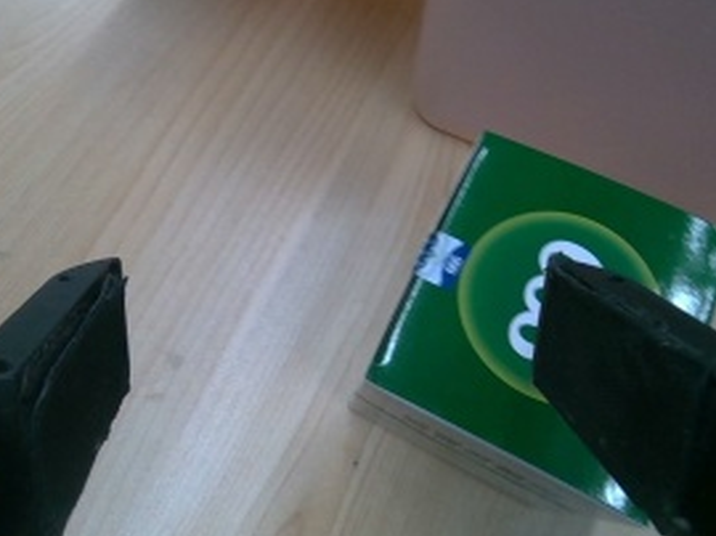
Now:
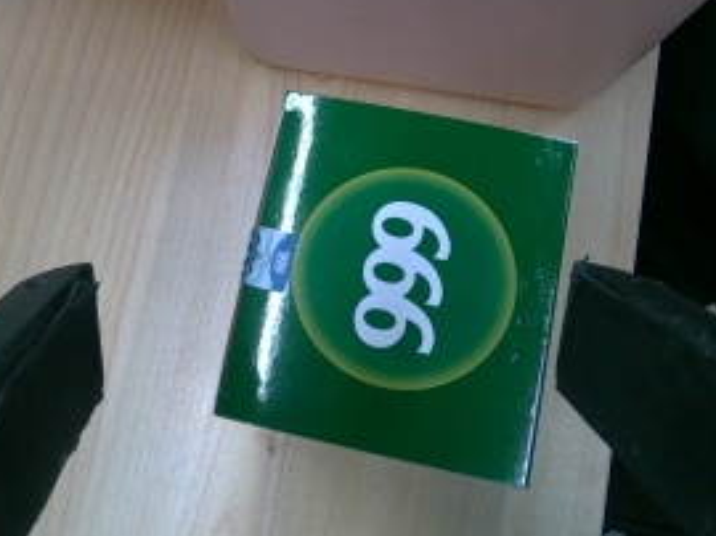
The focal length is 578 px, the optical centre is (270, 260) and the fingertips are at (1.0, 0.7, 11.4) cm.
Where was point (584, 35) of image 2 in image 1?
out of view
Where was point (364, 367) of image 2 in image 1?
[511, 374]
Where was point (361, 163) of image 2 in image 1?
[539, 202]
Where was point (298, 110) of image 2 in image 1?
[492, 146]
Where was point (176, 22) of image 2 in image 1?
[357, 72]
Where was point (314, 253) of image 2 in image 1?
[482, 266]
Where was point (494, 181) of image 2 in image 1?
[655, 246]
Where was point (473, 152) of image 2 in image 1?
[640, 218]
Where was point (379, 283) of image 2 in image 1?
[537, 304]
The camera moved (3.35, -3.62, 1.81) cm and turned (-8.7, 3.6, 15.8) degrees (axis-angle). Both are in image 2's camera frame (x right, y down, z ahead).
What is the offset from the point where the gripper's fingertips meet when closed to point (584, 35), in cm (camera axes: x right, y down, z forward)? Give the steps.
Match in image 1: out of view, so can't triangulate
Depth ≈ 17.7 cm
Right of the camera = (x − centre x) × depth ÷ focal length = (584 − 270) × 17.7 ÷ 578 = 9.6 cm
Down from the camera = (y − centre y) × depth ÷ focal length = (35 − 260) × 17.7 ÷ 578 = -6.9 cm
From the fingertips = (right, down, depth) − fingertips = (9.6, -6.9, 17.7) − (1.0, 0.7, 11.4) = (8.6, -7.6, 6.3) cm
Between the fingers? no
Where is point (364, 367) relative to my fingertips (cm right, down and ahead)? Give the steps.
Match in image 1: (511, 374)
Lens distortion: small
Corrected for the turn = (511, 374) rotated by (8.7, -3.6, -15.8) degrees = (477, 222)
Disparity in y = 222 − 367 = -145 px
Pixels from centre = 222 − 260 = -38 px
Depth = (focal length × move down − pixels from centre × move ahead) ÷ disparity = (578 × (-3.62) − (-38) × 1.81) ÷ (-145) = (-2092.36 − (-68.78)) ÷ (-145) = -2023.58 ÷ (-145) = 14.0 cm
Right of the camera = (x − centre x) × depth ÷ focal length = (364 − 270) × 14.0 ÷ 578 = 2.3 cm
Down from the camera = (y − centre y) × depth ÷ focal length = (367 − 260) × 14.0 ÷ 578 = 2.6 cm
From the fingertips = (right, down, depth) − fingertips = (2.3, 2.6, 14.0) − (1.0, 0.7, 11.4) = (1.3, 1.9, 2.6) cm
Between the fingers? no
